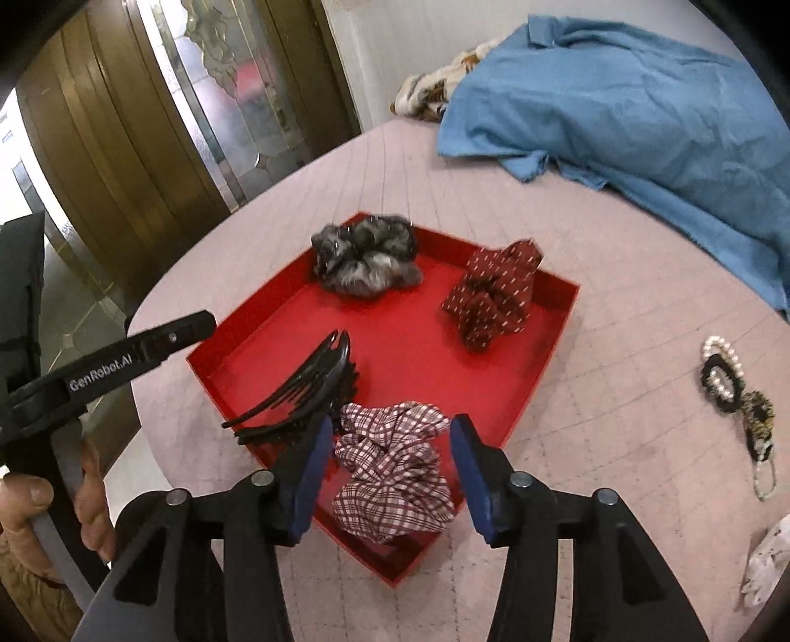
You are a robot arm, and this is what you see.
Query: Judging sizes from this photo as if everything were the same distance away, would you overestimate or underestimate the size of the grey scrunchie at (x=365, y=257) relative to the red plaid scrunchie at (x=390, y=469)?
Result: underestimate
Query: Suppose the robot picks up the grey scrunchie at (x=365, y=257), then the dark red dotted scrunchie at (x=493, y=296). Which way does its hand move between the picks, left or right?
Result: right
Query: If this photo were mirrored horizontally, which would appear on the left, the grey scrunchie at (x=365, y=257) or the dark red dotted scrunchie at (x=493, y=296)?
Result: the dark red dotted scrunchie
Query: Suppose a laser rangefinder on the camera measures both. Which reflection returns later, the grey scrunchie at (x=365, y=257) or the red plaid scrunchie at (x=390, y=469)?
Result: the grey scrunchie
